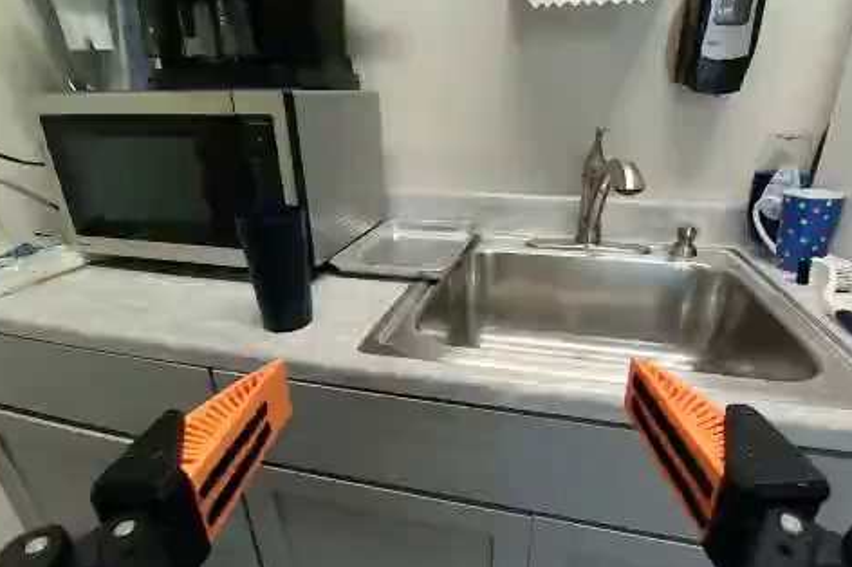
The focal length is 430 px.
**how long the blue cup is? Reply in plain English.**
About 12.7 cm.

